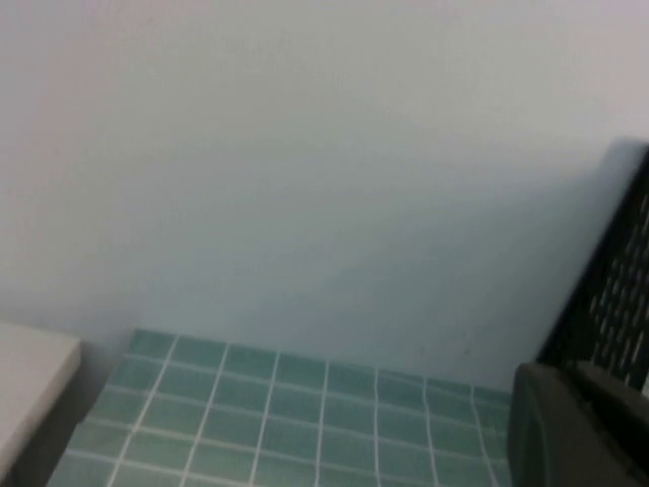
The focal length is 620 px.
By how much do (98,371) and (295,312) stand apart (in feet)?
0.720

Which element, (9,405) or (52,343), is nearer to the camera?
(9,405)

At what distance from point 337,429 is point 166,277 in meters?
0.210

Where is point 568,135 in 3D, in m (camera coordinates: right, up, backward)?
(0.193, 0.091, -0.495)

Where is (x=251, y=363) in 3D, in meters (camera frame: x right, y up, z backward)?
(-0.072, -0.110, -0.594)

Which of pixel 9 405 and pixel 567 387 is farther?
pixel 9 405

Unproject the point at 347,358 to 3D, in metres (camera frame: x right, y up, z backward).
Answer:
(0.021, -0.109, -0.618)

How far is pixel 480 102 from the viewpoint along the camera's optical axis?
48.5cm

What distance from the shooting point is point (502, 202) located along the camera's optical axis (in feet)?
1.725

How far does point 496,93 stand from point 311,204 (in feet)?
0.572

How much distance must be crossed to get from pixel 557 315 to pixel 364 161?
236 mm

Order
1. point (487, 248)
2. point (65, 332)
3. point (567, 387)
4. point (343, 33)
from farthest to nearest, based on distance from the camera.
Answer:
point (65, 332), point (487, 248), point (343, 33), point (567, 387)

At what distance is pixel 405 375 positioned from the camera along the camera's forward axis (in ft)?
2.034

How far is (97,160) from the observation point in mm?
524

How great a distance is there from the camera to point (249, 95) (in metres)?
0.490

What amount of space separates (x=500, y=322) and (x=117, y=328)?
0.372m

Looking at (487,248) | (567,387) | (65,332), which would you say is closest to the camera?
(567,387)

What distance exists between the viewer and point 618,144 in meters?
0.497

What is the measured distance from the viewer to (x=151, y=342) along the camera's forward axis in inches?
23.48

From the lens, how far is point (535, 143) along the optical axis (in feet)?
1.639

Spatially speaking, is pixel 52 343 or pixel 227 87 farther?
pixel 52 343

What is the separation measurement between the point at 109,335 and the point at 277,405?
19.1cm

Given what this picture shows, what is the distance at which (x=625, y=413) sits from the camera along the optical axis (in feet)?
0.305
